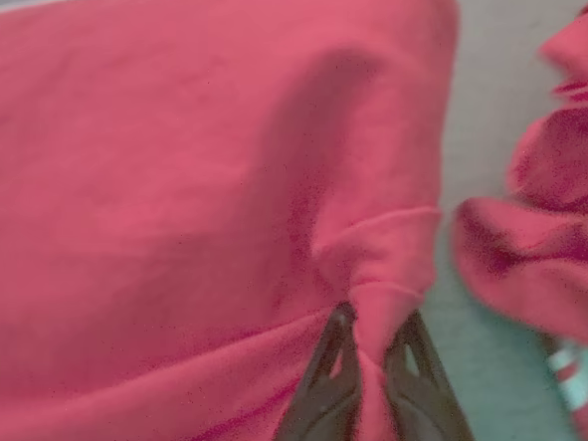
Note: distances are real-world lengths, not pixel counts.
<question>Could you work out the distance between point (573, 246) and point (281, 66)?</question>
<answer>0.095 m</answer>
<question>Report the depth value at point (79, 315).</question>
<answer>0.104 m</answer>
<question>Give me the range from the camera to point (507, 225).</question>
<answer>0.140 m</answer>
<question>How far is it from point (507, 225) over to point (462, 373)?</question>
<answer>0.048 m</answer>
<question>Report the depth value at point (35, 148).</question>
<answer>0.109 m</answer>
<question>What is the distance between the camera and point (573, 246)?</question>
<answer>0.131 m</answer>
